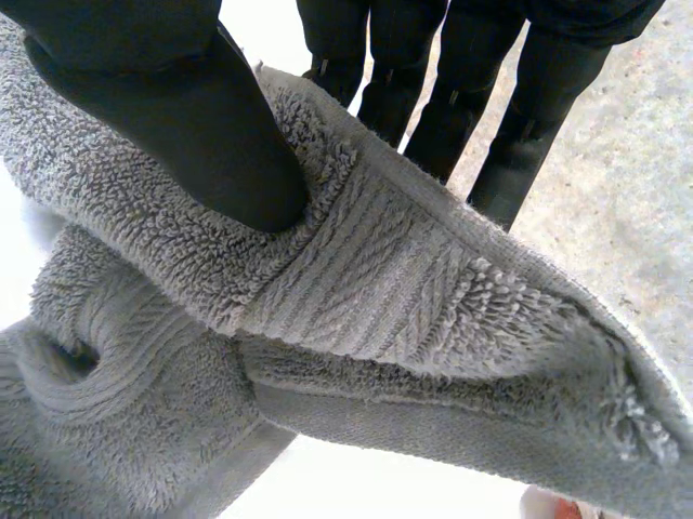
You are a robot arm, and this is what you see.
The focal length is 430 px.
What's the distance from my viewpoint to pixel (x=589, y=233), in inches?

~23.1 inches.

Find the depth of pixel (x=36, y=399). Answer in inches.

~5.7 inches.

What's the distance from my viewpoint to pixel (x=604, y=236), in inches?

~22.7 inches.

